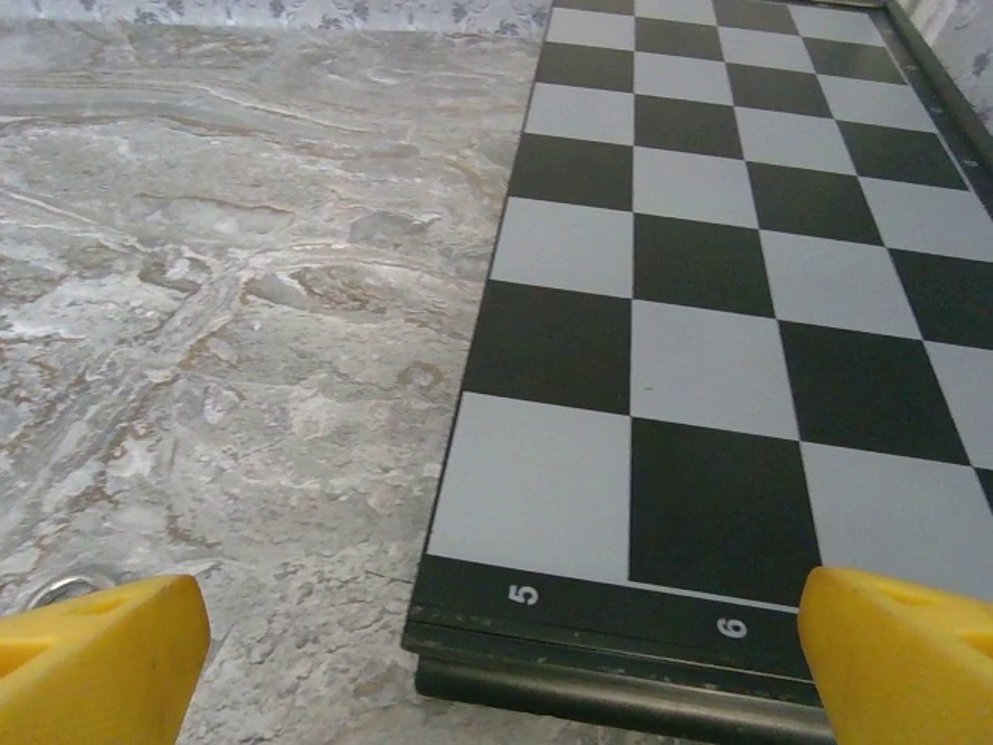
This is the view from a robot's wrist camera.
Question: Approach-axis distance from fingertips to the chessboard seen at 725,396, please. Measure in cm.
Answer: about 6.0cm

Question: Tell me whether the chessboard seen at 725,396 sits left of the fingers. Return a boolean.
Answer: false

